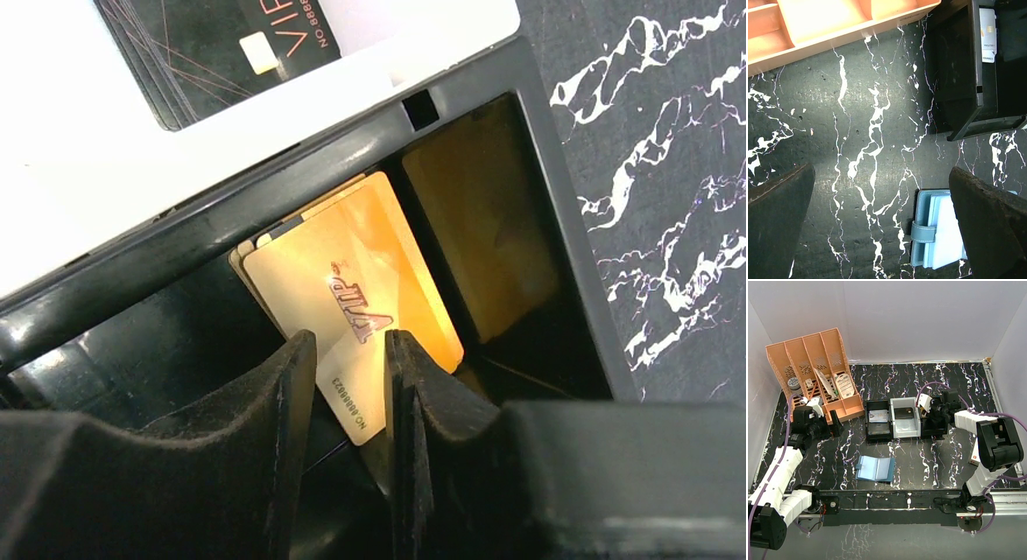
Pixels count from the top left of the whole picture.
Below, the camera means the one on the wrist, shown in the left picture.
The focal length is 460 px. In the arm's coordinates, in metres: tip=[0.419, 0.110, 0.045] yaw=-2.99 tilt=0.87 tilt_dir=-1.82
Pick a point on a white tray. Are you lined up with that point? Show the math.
White tray: pixel (116, 173)
Going straight down, the gripper lands at: (329, 326)
Gap right in the picture ≈ -0.062 m
Gap up in the picture ≈ 0.042 m
Picture right, in the arm's axes = (cos(yaw), sin(yaw)) = (cos(-2.99), sin(-2.99)) = (-0.989, -0.151)
Picture up, in the arm's axes = (-sin(yaw), cos(yaw)) = (0.151, -0.989)
Move = gap right × picture right + gap up × picture up = -0.062 × (-0.989, -0.151) + 0.042 × (0.151, -0.989) = (0.068, -0.032) m
Target = tip + move = (0.419, 0.110) + (0.068, -0.032) = (0.487, 0.078) m
Distance to move = √(0.068² + (-0.032)²) = 0.075 m
Lined up (within 0.02 m)? 0.075 ≥ 0.02, so no
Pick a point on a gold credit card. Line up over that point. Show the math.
Gold credit card: pixel (352, 303)
Going straight down, the gripper lands at: (329, 326)
Gap right in the picture ≈ 0.008 m
Gap up in the picture ≈ 0.008 m
Picture right, in the arm's axes = (cos(yaw), sin(yaw)) = (cos(-2.99), sin(-2.99)) = (-0.989, -0.151)
Picture up, in the arm's axes = (-sin(yaw), cos(yaw)) = (0.151, -0.989)
Move = gap right × picture right + gap up × picture up = 0.008 × (-0.989, -0.151) + 0.008 × (0.151, -0.989) = (-0.007, -0.009) m
Target = tip + move = (0.419, 0.110) + (-0.007, -0.009) = (0.412, 0.101) m
Distance to move = √((-0.007)² + (-0.009)²) = 0.011 m
Lined up to begin with (within 0.02 m)? 0.011 < 0.02, so yes
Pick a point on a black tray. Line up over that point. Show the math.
Black tray: pixel (233, 221)
Going straight down, the gripper lands at: (329, 326)
Gap right in the picture ≈ -0.044 m
Gap up in the picture ≈ 0.035 m
Picture right, in the arm's axes = (cos(yaw), sin(yaw)) = (cos(-2.99), sin(-2.99)) = (-0.989, -0.151)
Picture up, in the arm's axes = (-sin(yaw), cos(yaw)) = (0.151, -0.989)
Move = gap right × picture right + gap up × picture up = -0.044 × (-0.989, -0.151) + 0.035 × (0.151, -0.989) = (0.049, -0.028) m
Target = tip + move = (0.419, 0.110) + (0.049, -0.028) = (0.468, 0.082) m
Distance to move = √(0.049² + (-0.028)²) = 0.056 m
Lined up to begin with (within 0.02 m)? 0.056 ≥ 0.02, so no
